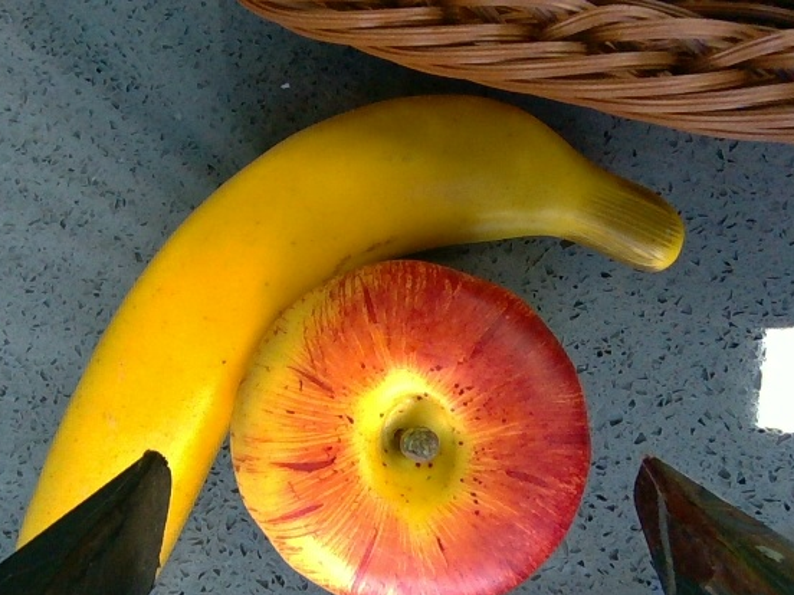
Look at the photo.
Operator: Euclidean distance, fingertips → the red apple? Measure in millimeters.
Robot: 6 millimetres.
